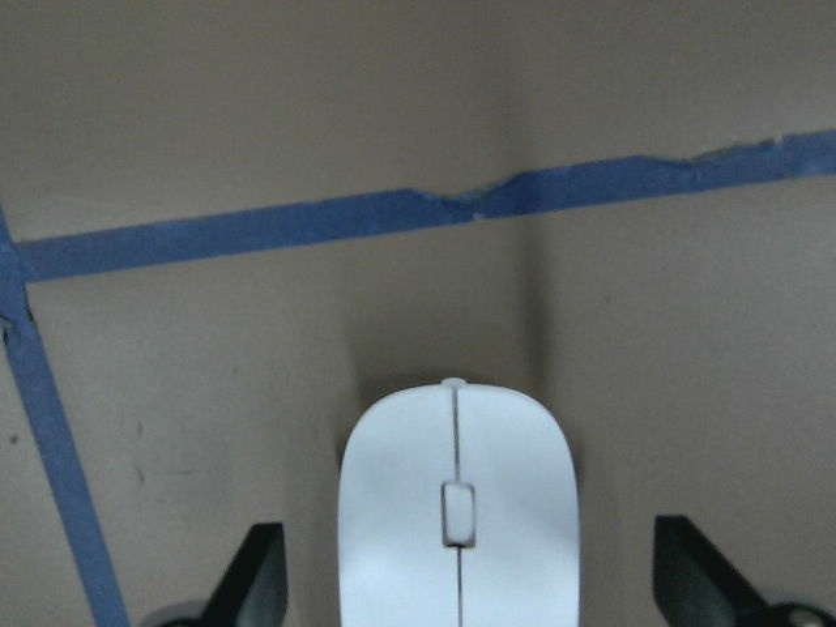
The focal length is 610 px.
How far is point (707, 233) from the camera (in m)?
0.14
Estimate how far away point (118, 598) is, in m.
0.17
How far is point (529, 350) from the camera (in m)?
0.15
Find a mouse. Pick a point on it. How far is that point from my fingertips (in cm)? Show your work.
Where the fingertips would meet: pixel (465, 533), depth ≈ 16.0 cm
Mouse: pixel (460, 528), depth ≈ 13.9 cm
Ahead = object depth − fingertip depth = 13.9 − 16.0 = -2.1 cm
Right of the fingertips ≈ -0.3 cm
Down from the fingertips ≈ -0.9 cm
Distance = √(ahead² + right² + down²) = √((-2.1)² + (-0.3)² + (-0.9)²) = 2.3 cm
